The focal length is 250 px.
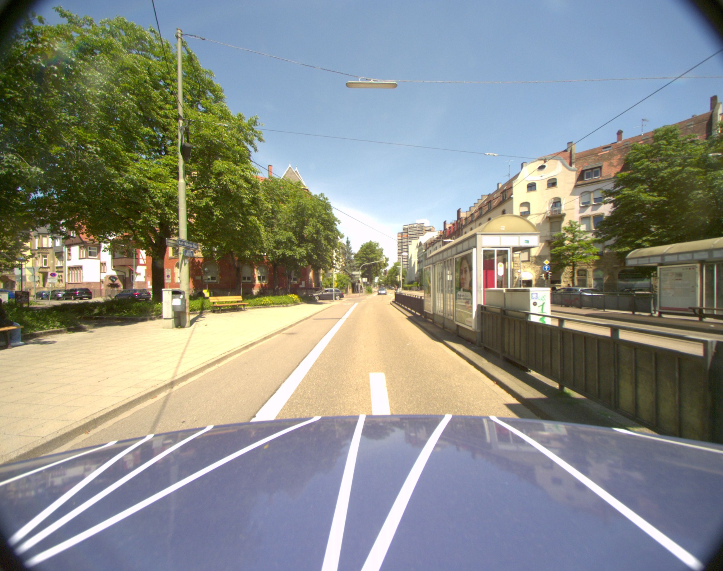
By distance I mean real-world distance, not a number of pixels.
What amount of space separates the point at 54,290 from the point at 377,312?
2114 inches

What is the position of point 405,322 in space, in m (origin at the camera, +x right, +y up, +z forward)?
(1.93, -1.53, 11.51)

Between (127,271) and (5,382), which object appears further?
(127,271)

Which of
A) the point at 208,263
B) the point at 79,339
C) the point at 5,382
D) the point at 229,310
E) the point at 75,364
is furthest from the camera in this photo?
the point at 208,263

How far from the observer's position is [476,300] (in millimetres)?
5606

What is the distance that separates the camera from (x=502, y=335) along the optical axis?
15.0ft

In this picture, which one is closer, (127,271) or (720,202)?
(720,202)

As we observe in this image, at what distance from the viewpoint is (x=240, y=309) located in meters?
15.1

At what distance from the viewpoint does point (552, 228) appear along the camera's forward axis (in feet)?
120

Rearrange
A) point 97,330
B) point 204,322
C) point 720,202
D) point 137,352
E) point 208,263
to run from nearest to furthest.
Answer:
point 137,352, point 97,330, point 204,322, point 720,202, point 208,263

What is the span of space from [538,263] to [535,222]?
6.08 meters

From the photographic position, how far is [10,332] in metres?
5.52

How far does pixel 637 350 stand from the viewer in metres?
2.26

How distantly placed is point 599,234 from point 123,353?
3140 centimetres

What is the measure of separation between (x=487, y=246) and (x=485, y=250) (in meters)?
0.10

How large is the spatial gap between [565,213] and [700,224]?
22.8 meters

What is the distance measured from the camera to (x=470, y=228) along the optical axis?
55.6 metres

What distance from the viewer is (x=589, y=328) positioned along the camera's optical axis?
31.6ft

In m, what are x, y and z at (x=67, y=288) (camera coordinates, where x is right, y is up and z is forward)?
(-50.40, 0.01, 43.23)

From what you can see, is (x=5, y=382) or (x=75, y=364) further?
(x=75, y=364)

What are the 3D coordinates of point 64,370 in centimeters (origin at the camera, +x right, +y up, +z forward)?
(-558, -153, 474)

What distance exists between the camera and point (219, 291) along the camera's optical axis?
3251 cm

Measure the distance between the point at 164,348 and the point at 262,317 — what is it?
643 centimetres
